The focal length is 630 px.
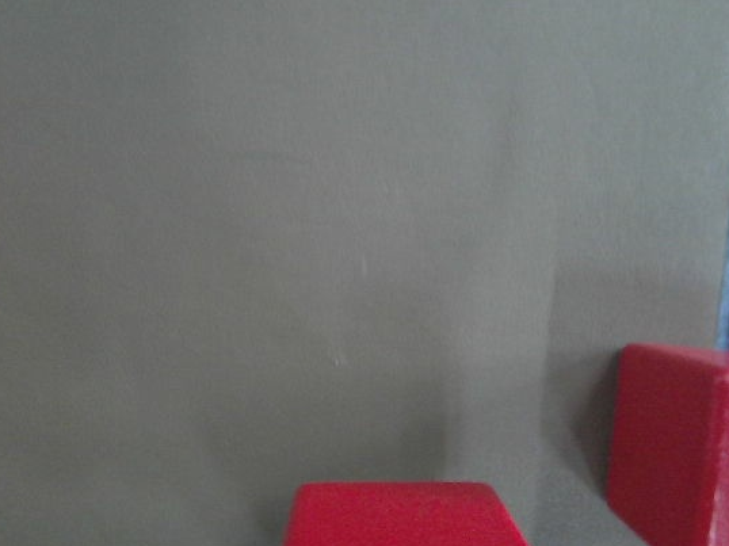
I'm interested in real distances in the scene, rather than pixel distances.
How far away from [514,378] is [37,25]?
6.81 inches

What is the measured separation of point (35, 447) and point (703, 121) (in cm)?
21.9

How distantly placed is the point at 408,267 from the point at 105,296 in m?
0.089

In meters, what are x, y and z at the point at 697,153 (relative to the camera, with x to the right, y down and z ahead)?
(0.098, -0.035, 0.188)

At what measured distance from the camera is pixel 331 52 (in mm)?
184

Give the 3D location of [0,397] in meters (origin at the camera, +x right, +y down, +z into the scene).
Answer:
(-0.106, 0.036, 0.182)

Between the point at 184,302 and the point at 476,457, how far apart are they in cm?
9.7

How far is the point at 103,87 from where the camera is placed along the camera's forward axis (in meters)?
0.181

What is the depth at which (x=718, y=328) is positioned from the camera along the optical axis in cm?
18.9

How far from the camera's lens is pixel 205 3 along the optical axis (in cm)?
18.2

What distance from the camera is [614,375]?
0.619ft

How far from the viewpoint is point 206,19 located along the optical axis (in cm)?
18.2

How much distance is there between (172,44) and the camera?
0.182 meters

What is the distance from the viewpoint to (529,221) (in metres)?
0.187

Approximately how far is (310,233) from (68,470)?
0.099 m

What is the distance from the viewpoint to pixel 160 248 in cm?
18.3

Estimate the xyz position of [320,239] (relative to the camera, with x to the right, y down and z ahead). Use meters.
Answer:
(-0.013, -0.010, 0.185)

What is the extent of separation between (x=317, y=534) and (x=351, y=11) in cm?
14.1
